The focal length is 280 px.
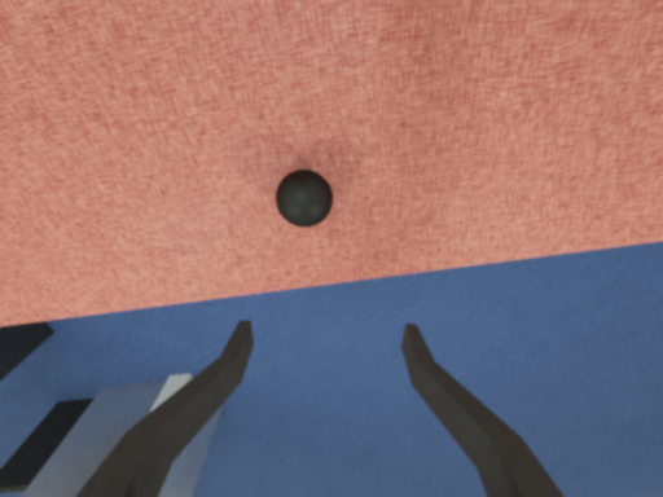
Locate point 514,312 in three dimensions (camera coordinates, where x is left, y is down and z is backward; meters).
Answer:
(-0.829, 0.290, -1.284)

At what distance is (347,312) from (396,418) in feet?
3.053

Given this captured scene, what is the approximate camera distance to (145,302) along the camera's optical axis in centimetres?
45.9

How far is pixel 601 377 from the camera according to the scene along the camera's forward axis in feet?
4.976

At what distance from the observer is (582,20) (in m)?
0.272

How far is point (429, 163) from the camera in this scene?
0.343 m

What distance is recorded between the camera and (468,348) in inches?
55.50

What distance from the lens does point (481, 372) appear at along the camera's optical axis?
1.502m

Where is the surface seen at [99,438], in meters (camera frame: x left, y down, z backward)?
(1.089, 0.889, -1.330)

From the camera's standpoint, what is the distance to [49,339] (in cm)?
139.8

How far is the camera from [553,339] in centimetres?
137.2

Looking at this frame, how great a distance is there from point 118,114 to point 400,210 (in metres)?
0.349

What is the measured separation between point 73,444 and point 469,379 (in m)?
1.974

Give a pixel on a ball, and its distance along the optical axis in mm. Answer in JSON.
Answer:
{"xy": [303, 198], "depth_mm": 299}

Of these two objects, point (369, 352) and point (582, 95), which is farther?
point (369, 352)

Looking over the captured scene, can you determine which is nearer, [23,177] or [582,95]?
[582,95]

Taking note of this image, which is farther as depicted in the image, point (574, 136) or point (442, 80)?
point (574, 136)

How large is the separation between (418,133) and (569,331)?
1.539 metres
